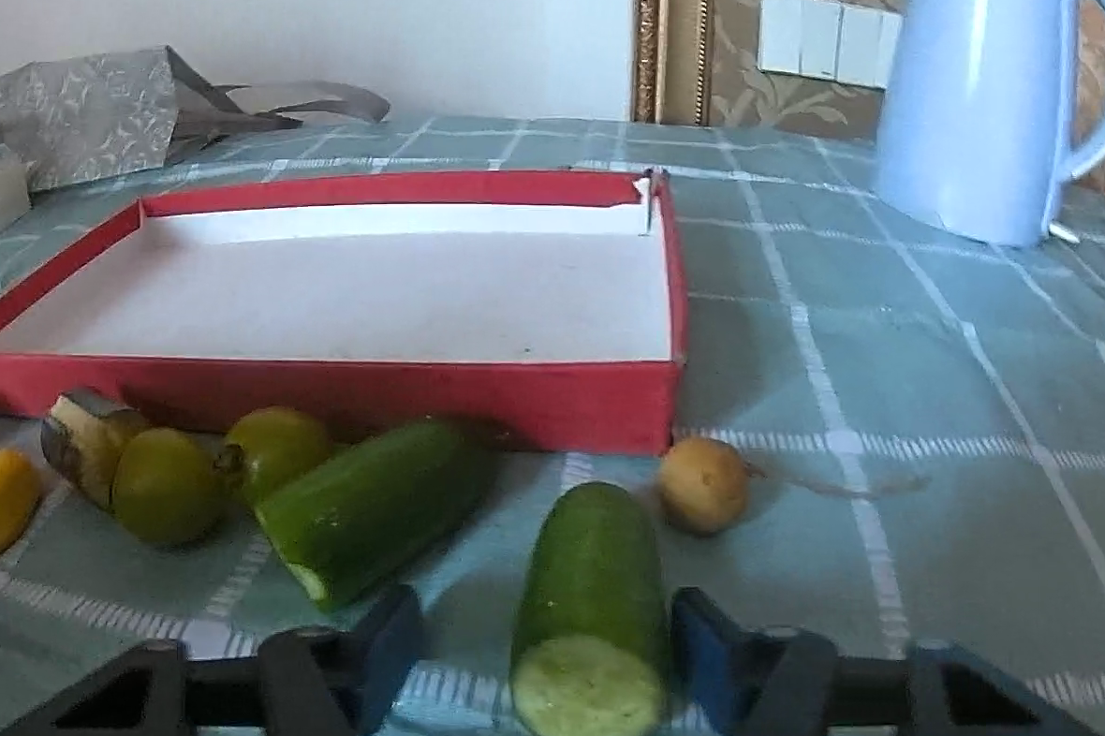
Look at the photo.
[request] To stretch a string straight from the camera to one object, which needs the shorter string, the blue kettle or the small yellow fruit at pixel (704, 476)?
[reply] the small yellow fruit
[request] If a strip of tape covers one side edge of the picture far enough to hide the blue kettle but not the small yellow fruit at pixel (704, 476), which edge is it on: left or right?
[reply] right
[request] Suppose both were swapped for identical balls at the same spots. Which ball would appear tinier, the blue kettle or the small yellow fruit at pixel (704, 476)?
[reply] the blue kettle
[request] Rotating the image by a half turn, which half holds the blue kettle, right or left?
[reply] left
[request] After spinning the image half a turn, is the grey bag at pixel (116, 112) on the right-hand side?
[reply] yes
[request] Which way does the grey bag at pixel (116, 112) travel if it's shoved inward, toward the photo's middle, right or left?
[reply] right
